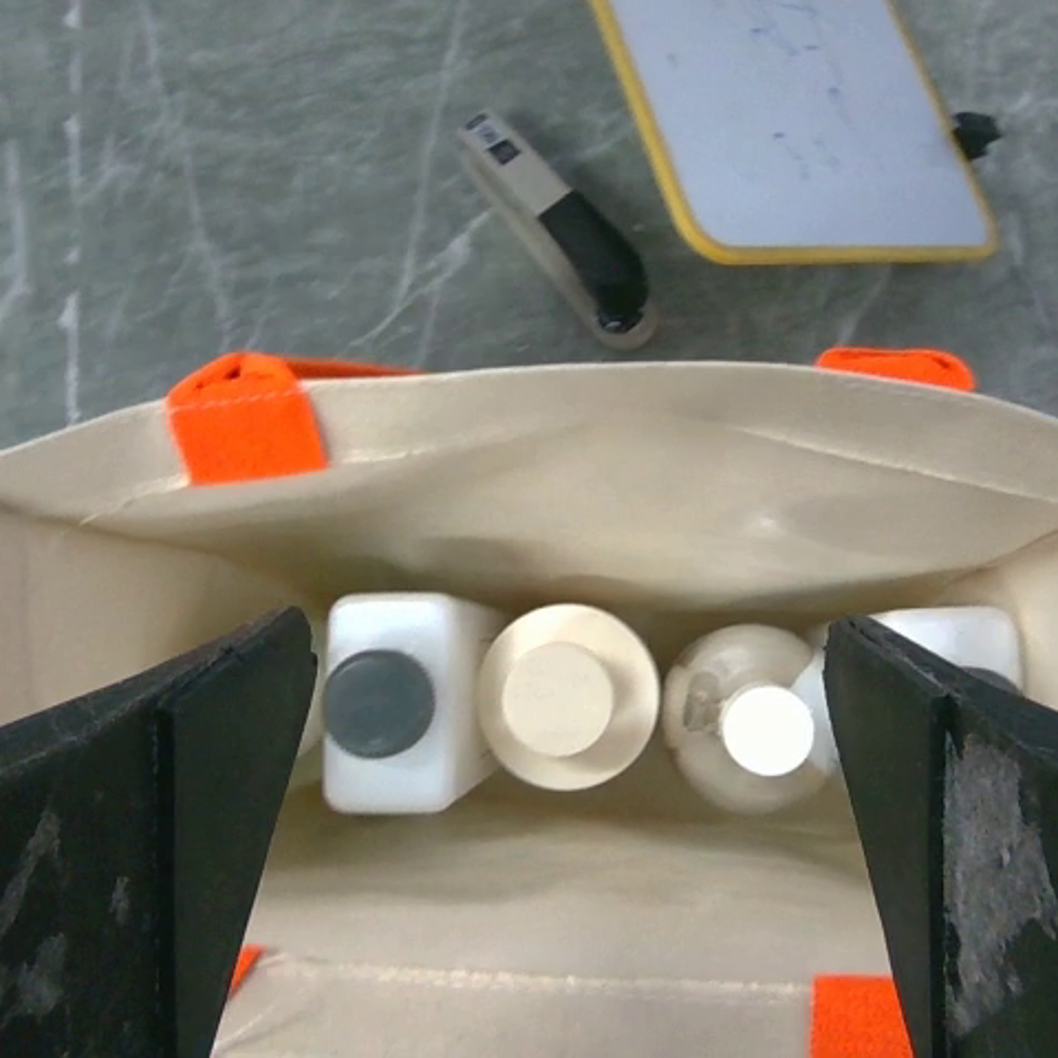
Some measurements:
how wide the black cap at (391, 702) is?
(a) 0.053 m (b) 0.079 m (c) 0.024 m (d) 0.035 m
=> (d)
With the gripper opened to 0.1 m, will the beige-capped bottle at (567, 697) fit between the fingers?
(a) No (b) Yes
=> (b)
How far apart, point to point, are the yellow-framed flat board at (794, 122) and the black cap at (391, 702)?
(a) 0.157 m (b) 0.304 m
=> (b)
